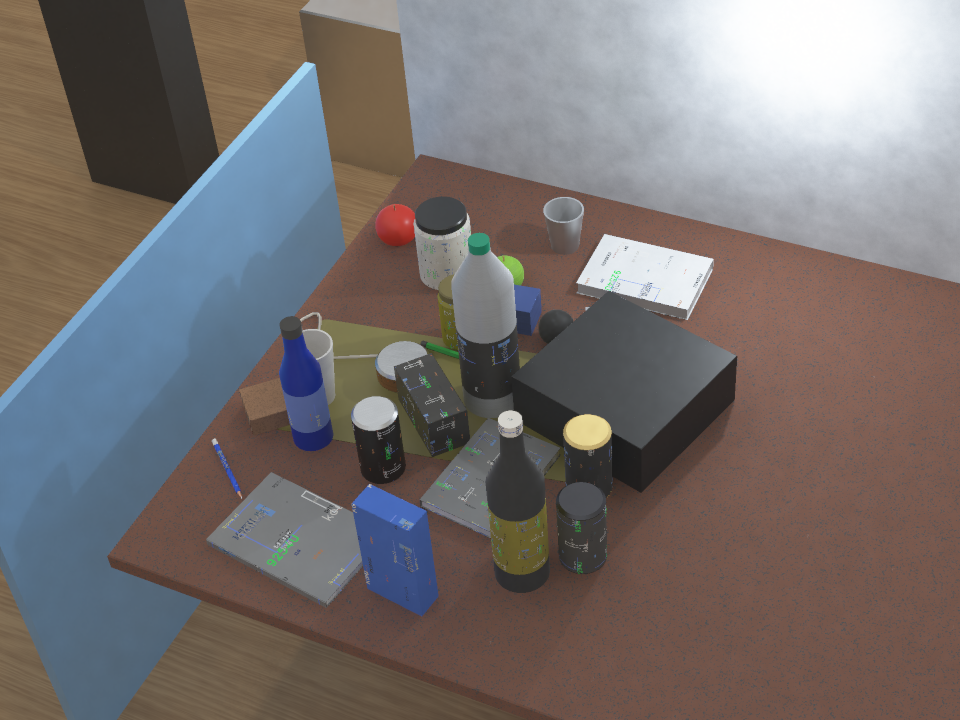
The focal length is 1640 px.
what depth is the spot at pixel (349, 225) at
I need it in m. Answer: 3.77
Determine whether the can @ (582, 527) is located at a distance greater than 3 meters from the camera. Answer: No.
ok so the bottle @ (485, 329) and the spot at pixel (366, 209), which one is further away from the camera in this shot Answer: spot at pixel (366, 209)
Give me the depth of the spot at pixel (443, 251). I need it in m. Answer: 2.58
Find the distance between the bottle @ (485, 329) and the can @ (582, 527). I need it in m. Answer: 0.33
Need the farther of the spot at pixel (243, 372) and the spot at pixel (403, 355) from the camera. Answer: spot at pixel (243, 372)
